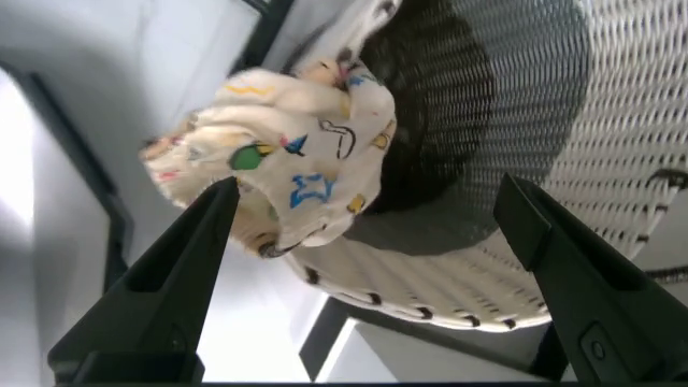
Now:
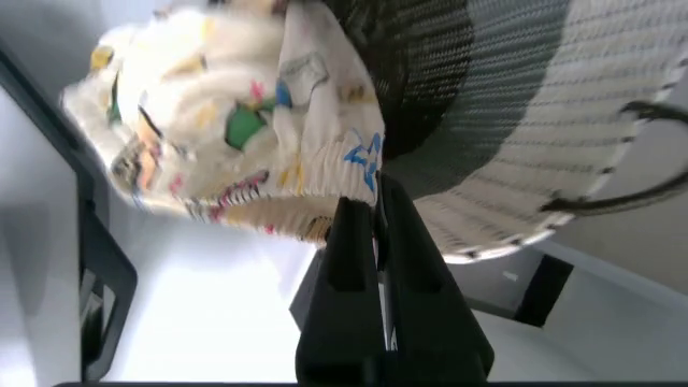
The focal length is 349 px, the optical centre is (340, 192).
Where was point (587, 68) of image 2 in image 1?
[611, 130]
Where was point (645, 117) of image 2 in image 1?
[676, 185]
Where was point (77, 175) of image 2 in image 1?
[110, 218]
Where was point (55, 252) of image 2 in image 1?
[79, 293]
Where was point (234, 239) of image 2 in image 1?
[248, 279]
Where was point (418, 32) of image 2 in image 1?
[439, 84]
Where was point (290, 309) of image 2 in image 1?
[300, 353]
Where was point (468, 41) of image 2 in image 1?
[489, 95]
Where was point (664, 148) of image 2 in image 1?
[683, 204]
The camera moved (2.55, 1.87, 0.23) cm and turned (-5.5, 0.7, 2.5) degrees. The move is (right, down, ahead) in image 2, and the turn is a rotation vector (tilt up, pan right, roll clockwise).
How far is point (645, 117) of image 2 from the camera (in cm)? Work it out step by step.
Match in image 1: (676, 185)
Lens distortion: too large to triangulate
Depth ≈ 30.9 cm
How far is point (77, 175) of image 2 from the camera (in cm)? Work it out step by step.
Match in image 1: (110, 218)
Lens distortion: small
With the camera's turn undone = (110, 218) rotated by (5.5, -0.7, -2.5) degrees = (105, 195)
Shift in x = 105 - 77 = 28 px
Pixels from centre = 105 - 340 = -235 px
Depth = (focal length × move right - pixels from centre × move ahead) / shift = (349 × 2.55 - (-235) × 0.23) / 28 = (889.95 - (-54.05)) / 28 = 944 / 28 = 33.7 cm
